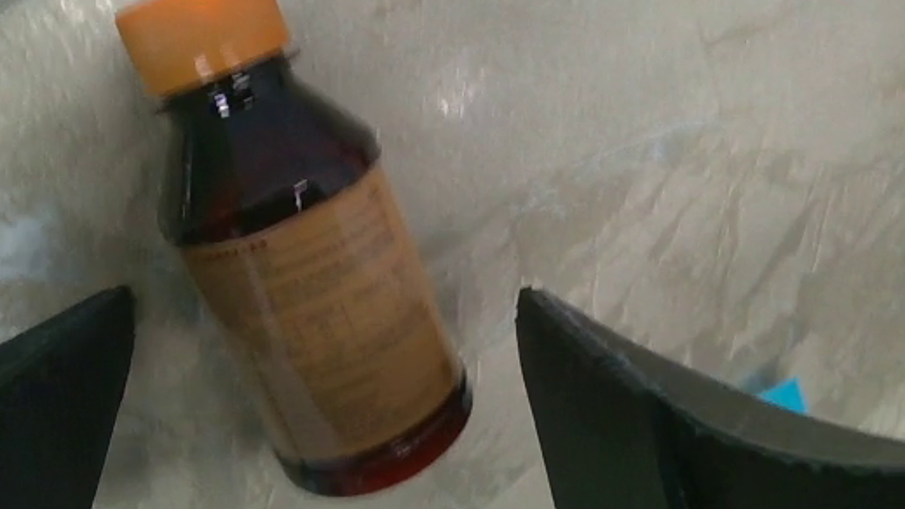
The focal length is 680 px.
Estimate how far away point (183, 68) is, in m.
0.115
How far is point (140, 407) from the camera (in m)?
0.156
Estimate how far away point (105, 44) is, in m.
0.141
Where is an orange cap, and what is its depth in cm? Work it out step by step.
Location: (213, 25)
Opposite edges: (131, 58), (277, 0)
Apparent size = √((277 − 131)² + (58 − 0)²) = 157 px
Real size ≈ 2.7 cm
Depth = focal length × real size / apparent size = 680 × 2.7 / 157 = 11.7 cm
